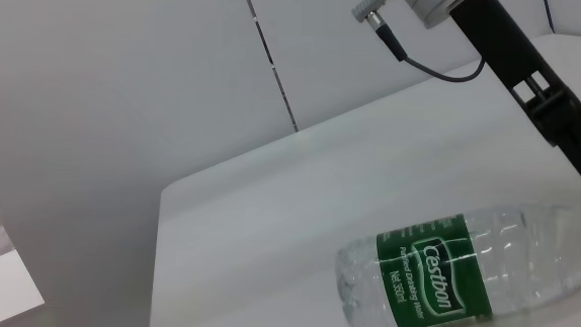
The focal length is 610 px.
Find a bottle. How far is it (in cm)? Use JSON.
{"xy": [499, 260], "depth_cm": 34.1}
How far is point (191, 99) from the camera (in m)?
0.859
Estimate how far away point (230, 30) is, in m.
0.840
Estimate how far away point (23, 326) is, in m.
0.923
